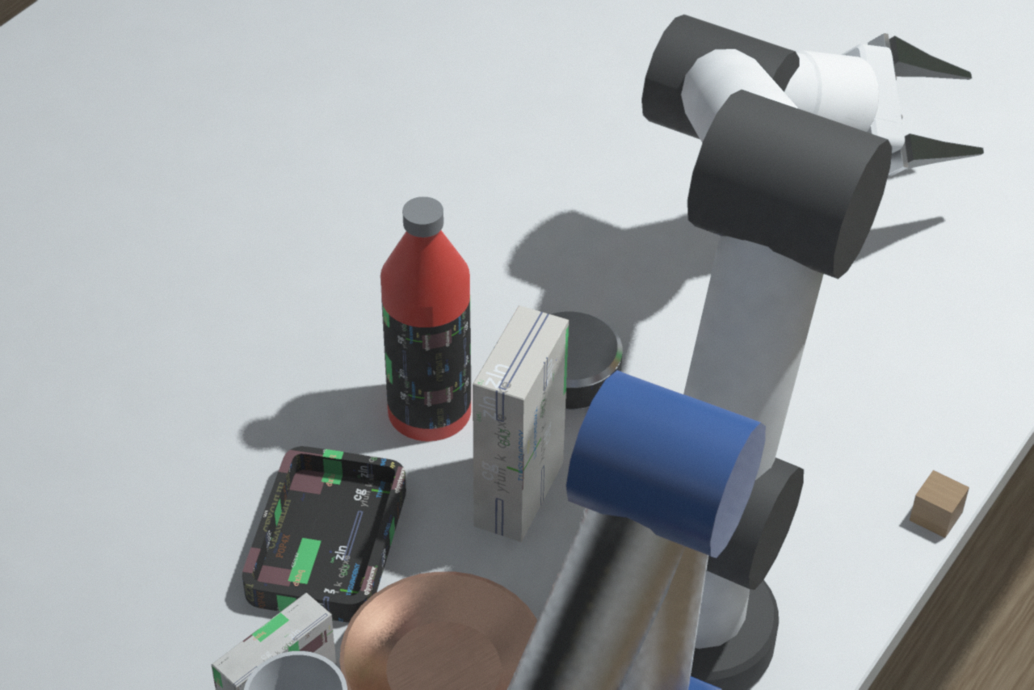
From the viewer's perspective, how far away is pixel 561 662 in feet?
3.783

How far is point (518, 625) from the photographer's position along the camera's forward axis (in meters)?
1.458

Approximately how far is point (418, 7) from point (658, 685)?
3.180ft

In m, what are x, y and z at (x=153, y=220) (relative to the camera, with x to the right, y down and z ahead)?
(-0.321, -0.109, 1.777)

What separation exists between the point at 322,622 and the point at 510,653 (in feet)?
0.479

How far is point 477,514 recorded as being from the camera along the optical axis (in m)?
1.528

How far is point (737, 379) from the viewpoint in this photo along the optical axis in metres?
1.270

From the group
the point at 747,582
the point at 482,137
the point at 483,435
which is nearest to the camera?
the point at 747,582

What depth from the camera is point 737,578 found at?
1327 mm

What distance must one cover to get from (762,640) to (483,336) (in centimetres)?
39.0

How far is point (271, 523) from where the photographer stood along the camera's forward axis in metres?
1.517

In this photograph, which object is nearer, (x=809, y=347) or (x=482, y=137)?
(x=809, y=347)

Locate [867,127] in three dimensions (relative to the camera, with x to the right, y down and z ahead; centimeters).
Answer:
(28.6, -17.8, 164.2)

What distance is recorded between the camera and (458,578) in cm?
148.1

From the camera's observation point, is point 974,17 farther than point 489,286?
Yes

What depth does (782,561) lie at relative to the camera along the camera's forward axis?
152.1 cm

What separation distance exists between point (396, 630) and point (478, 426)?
16.1 cm
